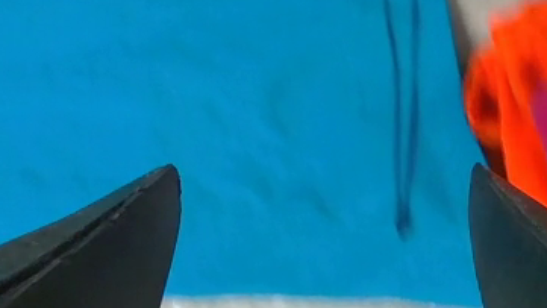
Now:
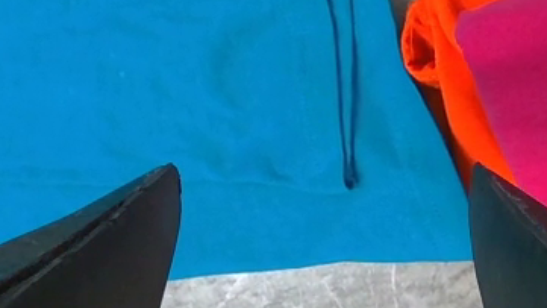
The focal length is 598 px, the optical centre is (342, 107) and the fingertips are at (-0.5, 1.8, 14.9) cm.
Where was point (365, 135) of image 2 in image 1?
[420, 181]
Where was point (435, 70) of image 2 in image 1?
[499, 128]
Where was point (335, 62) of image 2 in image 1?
[394, 106]
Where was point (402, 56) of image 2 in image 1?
[465, 109]
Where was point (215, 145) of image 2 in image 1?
[266, 174]
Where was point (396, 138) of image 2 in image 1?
[450, 187]
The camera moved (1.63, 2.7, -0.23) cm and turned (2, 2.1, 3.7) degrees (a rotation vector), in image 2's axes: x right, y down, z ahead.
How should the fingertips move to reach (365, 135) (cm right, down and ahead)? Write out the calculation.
Match in image 1: (420, 181)
Lens distortion: small
Without the rotation = (420, 181) rotated by (-2, -2.1, -3.7) degrees = (403, 197)
Shift in y = 197 − 135 = 62 px
Pixels from centre = 197 − 107 = 90 px
Depth = (focal length × move down − pixels from centre × move ahead) ÷ shift = (598 × 2.7 − 90 × (-0.23)) ÷ 62 = (1614.6 − (-20.7)) ÷ 62 = 1635.3 ÷ 62 = 26.4 cm
Right of the camera = (x − centre x) × depth ÷ focal length = (365 − 342) × 26.4 ÷ 598 = 1.0 cm
Down from the camera = (y − centre y) × depth ÷ focal length = (135 − 107) × 26.4 ÷ 598 = 1.2 cm
Offset = (right, down, depth) − fingertips = (1.0, 1.2, 26.4) − (-0.5, 1.8, 14.9) = (1.5, -0.6, 11.5) cm
Between the fingers? no
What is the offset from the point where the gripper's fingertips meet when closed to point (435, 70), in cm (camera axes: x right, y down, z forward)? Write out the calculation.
Match in image 1: (499, 128)
Lens distortion: small
Without the rotation = (499, 128) rotated by (-2, -2.1, -3.7) degrees = (478, 139)
Shift in y = 139 − 70 = 69 px
Pixels from centre = 139 − 107 = 32 px
Depth = (focal length × move down − pixels from centre × move ahead) ÷ shift = (598 × 2.7 − 32 × (-0.23)) ÷ 69 = (1614.6 − (-7.36)) ÷ 69 = 1621.96 ÷ 69 = 23.5 cm
Right of the camera = (x − centre x) × depth ÷ focal length = (435 − 342) × 23.5 ÷ 598 = 3.7 cm
Down from the camera = (y − centre y) × depth ÷ focal length = (70 − 107) × 23.5 ÷ 598 = -1.5 cm
Offset = (right, down, depth) − fingertips = (3.7, -1.5, 23.5) − (-0.5, 1.8, 14.9) = (4.2, -3.3, 8.6) cm
Between the fingers? no
